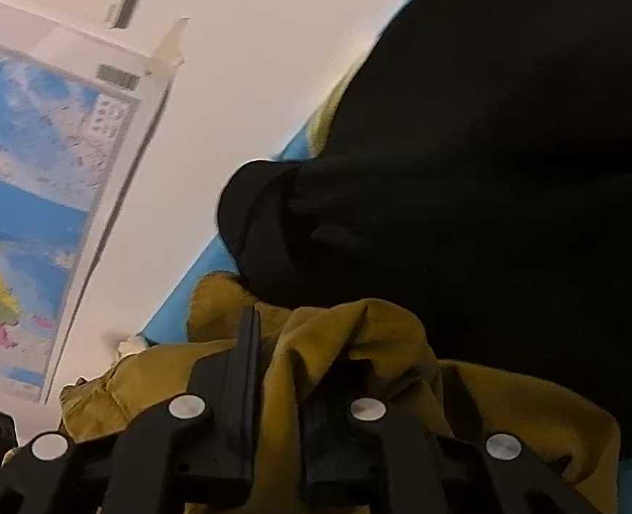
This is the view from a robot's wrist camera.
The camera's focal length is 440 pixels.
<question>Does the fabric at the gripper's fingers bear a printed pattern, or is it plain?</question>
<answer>The fabric is plain, with visible folds and creases.</answer>
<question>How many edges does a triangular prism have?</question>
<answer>A triangular prism has nine edges.</answer>
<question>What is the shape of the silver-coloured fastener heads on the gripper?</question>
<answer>The fastener heads are round.</answer>
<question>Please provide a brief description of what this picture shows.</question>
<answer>The picture shows a black gripper at a mustard-brown cloth beside a large black fabric item on a blue surface, with a colourful map on a white wall behind.</answer>
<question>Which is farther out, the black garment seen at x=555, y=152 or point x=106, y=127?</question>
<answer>It would be point x=106, y=127.</answer>
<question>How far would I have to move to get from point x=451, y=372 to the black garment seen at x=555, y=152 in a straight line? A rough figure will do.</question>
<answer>It comes to 74 mm.</answer>
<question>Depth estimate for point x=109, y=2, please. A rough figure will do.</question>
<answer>Around 207 mm.</answer>
